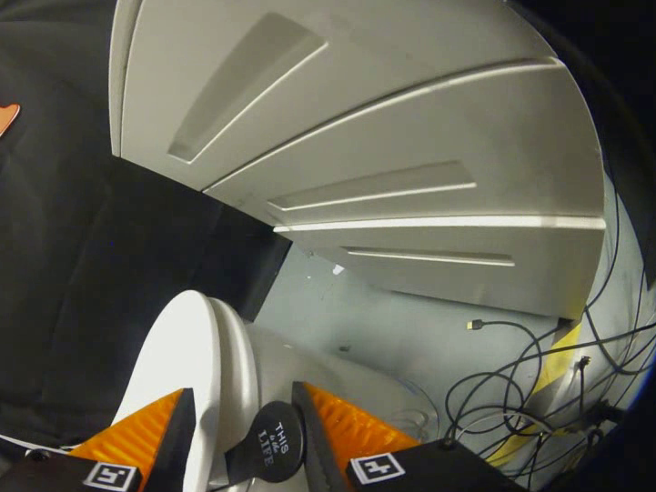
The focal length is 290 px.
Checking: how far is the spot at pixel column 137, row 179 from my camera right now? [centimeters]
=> 81.8
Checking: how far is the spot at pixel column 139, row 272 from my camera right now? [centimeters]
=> 87.8
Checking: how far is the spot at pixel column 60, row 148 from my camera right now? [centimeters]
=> 59.2
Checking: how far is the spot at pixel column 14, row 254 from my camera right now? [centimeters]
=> 52.3
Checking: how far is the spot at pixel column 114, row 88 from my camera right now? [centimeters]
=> 17.2
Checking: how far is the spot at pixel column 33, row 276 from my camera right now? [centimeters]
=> 58.5
